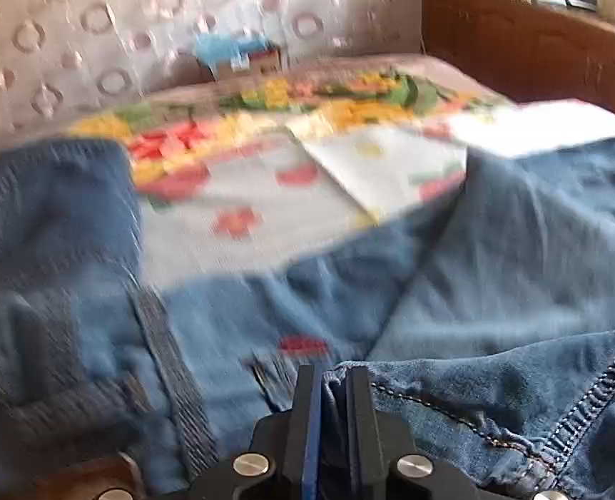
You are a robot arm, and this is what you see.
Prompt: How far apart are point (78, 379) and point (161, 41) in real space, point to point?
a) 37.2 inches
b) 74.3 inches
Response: b) 74.3 inches

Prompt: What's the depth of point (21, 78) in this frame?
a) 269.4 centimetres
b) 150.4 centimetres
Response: b) 150.4 centimetres

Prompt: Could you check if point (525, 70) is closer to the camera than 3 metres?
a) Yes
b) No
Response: a) Yes

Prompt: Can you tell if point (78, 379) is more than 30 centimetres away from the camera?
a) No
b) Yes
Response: a) No

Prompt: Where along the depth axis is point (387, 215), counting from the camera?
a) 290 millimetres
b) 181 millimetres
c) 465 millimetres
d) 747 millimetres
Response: a) 290 millimetres

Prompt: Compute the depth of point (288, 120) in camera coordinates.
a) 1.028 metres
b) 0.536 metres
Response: a) 1.028 metres

